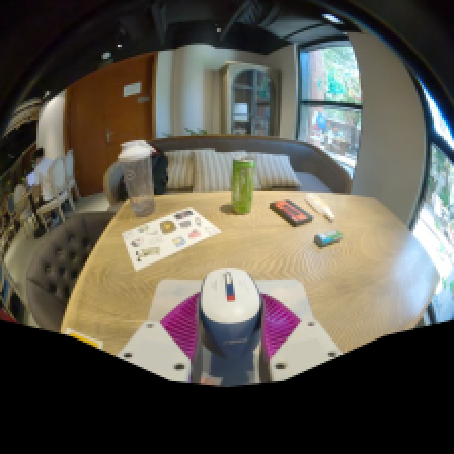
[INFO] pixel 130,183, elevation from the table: 11cm
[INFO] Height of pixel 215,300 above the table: 14cm
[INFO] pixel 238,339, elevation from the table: 12cm
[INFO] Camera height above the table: 26cm
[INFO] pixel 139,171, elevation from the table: 14cm
